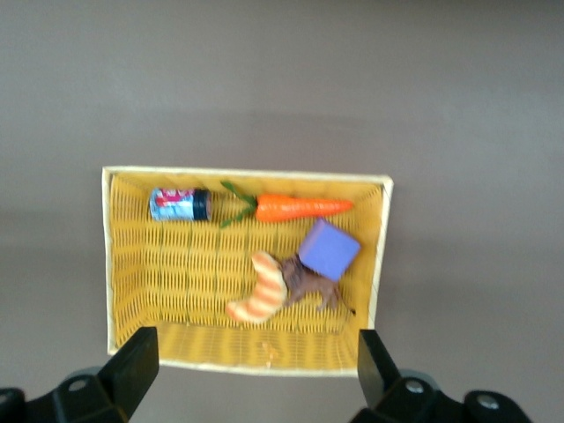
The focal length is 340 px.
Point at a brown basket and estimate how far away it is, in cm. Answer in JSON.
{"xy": [174, 272], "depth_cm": 53.8}
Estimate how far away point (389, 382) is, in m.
0.11
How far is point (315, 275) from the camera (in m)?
0.51
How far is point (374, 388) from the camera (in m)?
0.12
